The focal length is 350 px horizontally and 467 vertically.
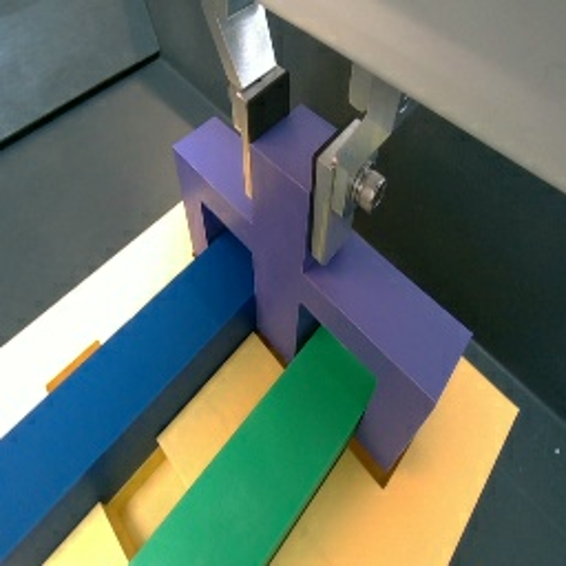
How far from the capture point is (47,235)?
30.8cm

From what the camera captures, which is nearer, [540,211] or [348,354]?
[348,354]

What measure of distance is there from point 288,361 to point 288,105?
4.27 inches

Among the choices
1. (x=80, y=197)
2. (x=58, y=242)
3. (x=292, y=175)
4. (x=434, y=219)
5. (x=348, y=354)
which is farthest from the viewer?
(x=80, y=197)

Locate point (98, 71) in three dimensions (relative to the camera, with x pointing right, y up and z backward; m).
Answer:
(-0.208, 0.185, -0.399)

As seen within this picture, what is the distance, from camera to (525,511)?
217 millimetres

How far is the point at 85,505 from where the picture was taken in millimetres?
160

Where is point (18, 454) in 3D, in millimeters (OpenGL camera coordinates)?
(-113, -57, -150)

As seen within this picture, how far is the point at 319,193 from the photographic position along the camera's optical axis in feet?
0.385

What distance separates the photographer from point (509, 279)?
238 millimetres

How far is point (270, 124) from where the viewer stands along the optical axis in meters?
0.137

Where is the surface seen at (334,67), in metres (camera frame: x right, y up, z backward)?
(0.046, 0.128, -0.272)

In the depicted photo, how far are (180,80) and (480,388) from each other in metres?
0.395

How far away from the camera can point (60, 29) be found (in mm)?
381

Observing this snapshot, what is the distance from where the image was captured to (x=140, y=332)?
0.581ft

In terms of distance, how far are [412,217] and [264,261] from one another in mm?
162

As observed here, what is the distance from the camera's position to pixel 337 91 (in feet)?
0.917

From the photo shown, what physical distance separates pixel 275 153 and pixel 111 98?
354 mm

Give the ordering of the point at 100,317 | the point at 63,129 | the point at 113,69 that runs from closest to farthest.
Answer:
the point at 100,317 → the point at 63,129 → the point at 113,69

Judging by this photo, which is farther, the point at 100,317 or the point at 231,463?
the point at 100,317

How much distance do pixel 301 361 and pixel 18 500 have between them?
0.424ft

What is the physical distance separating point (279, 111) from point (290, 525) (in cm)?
12.9

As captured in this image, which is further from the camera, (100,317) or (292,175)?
(100,317)
